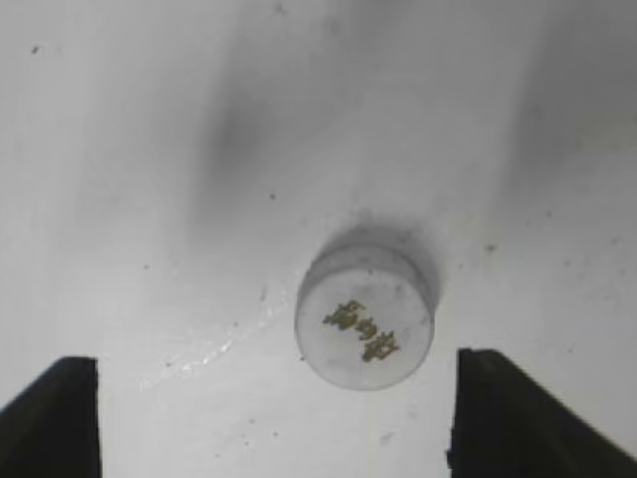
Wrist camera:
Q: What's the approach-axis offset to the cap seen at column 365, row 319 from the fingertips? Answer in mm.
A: Approx. 32 mm
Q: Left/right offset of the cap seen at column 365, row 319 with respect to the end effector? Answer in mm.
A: Right 18 mm
